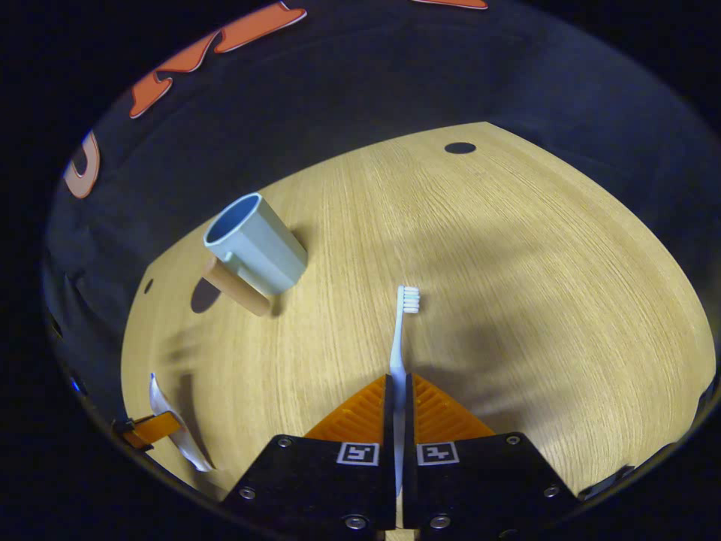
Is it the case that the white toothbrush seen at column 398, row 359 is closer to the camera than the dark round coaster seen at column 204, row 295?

yes

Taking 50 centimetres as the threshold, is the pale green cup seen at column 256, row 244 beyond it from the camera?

no

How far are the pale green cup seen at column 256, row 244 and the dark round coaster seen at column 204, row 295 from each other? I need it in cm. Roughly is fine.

roughly 20 centimetres

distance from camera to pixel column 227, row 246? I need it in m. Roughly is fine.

roughly 0.20 metres

